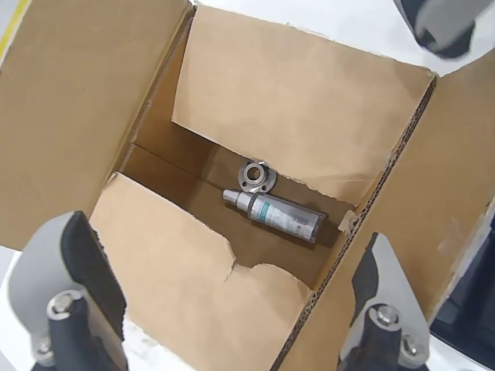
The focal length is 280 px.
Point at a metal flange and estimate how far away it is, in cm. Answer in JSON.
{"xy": [253, 175], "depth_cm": 40.4}
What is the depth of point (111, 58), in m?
0.266
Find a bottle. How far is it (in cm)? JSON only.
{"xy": [276, 216], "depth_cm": 35.6}
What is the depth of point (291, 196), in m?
0.388
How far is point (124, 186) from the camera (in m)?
0.282
